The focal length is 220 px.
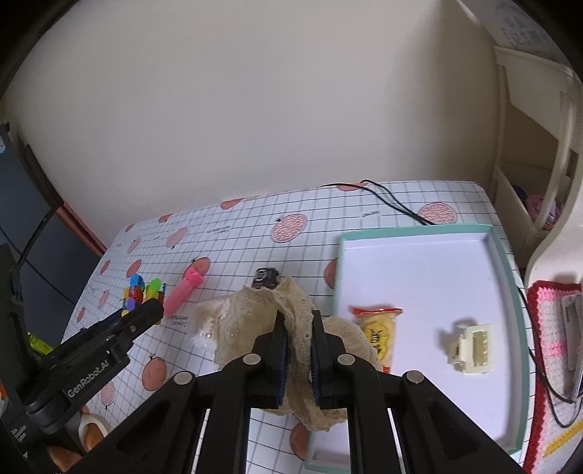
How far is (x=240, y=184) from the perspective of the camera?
1.825 feet

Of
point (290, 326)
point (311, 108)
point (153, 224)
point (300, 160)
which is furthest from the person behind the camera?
point (153, 224)

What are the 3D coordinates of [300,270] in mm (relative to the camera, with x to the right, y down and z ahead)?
(8, 21, 322)

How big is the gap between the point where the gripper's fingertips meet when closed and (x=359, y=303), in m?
0.153

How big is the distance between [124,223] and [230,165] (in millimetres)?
719

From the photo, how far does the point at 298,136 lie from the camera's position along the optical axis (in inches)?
16.86

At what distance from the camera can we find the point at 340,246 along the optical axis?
31.5cm

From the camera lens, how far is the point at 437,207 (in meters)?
0.336

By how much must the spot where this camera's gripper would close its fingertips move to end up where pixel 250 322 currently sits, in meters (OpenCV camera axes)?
(-0.027, 0.003, -0.003)

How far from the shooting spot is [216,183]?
1.857 feet

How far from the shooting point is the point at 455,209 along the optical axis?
0.319m

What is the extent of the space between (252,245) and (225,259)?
0.189 ft

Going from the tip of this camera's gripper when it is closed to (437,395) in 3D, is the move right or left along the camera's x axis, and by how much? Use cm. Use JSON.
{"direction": "right", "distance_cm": 4.5}

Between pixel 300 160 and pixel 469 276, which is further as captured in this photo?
pixel 300 160

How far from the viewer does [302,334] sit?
0.103 meters

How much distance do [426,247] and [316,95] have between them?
33.2 cm

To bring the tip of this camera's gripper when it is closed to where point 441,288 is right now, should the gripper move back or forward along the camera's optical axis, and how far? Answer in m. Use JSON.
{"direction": "forward", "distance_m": 0.104}

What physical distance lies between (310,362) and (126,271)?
0.679 m

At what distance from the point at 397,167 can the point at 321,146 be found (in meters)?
0.169

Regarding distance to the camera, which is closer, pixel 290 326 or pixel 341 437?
pixel 290 326

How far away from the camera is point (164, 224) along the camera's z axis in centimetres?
60.9

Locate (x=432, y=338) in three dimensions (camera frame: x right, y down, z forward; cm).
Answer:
(15.4, 9.2, 20.5)

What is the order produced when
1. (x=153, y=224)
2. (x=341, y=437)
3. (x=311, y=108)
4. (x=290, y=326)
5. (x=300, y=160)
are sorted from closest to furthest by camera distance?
(x=290, y=326) < (x=341, y=437) < (x=311, y=108) < (x=300, y=160) < (x=153, y=224)

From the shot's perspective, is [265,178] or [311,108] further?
[265,178]

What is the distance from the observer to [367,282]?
0.277 metres

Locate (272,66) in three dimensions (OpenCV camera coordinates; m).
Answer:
(-0.043, -0.362, 0.314)

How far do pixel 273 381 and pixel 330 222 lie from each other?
32.1cm
